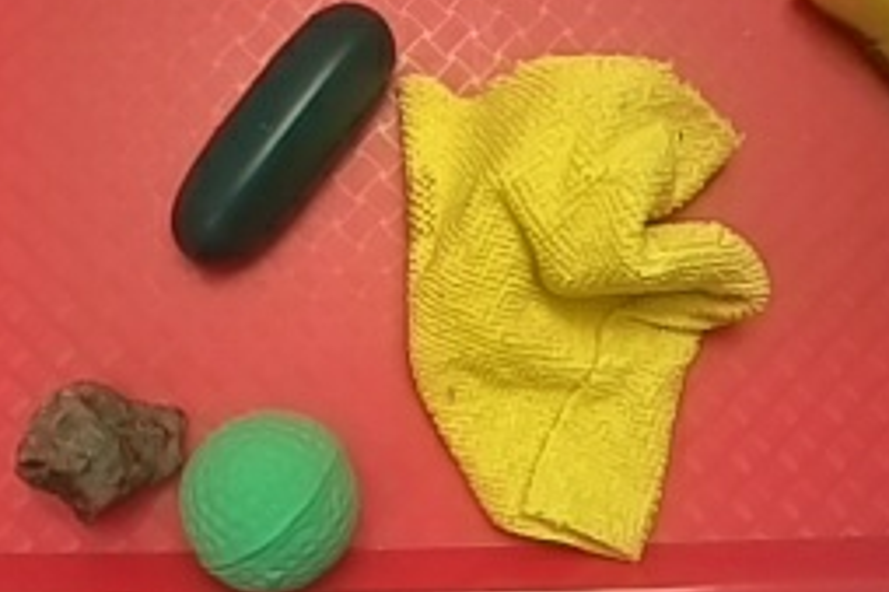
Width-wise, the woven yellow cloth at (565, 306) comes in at 3.2 inches.
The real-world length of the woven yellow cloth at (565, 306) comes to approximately 4.5 inches.
